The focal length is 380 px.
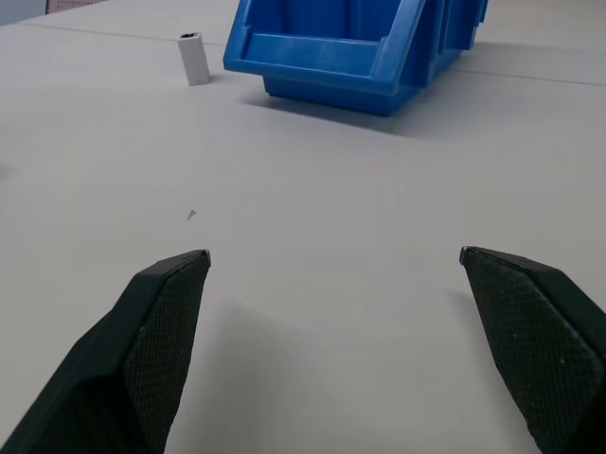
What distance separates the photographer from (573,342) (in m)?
0.06

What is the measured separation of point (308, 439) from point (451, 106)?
0.21 metres

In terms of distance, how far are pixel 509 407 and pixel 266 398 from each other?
60mm

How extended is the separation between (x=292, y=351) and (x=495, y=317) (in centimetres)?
5.6

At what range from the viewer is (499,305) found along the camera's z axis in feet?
0.27

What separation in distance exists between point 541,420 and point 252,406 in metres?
0.06

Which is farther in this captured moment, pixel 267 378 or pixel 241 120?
pixel 241 120

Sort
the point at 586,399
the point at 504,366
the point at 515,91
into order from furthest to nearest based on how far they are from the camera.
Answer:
the point at 515,91, the point at 504,366, the point at 586,399

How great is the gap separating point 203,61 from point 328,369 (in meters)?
0.26

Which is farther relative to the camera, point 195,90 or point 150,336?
point 195,90

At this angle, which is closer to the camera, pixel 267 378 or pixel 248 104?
pixel 267 378

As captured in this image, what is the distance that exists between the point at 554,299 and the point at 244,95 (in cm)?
25.4

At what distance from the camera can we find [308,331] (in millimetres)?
116

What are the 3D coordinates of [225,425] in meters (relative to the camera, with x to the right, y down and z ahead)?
(-0.018, 0.047, 0.090)

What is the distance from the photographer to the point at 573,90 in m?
0.23

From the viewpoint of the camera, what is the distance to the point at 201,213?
17.1cm

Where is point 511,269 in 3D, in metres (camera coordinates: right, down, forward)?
(0.046, 0.009, 0.080)

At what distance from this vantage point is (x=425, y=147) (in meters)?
0.20

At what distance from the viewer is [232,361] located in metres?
0.10

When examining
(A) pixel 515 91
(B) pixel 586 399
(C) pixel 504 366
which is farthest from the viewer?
(A) pixel 515 91

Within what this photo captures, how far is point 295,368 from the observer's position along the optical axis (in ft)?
0.35

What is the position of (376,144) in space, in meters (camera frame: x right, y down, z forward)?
(0.043, -0.047, 0.206)

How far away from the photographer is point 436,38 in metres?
0.21
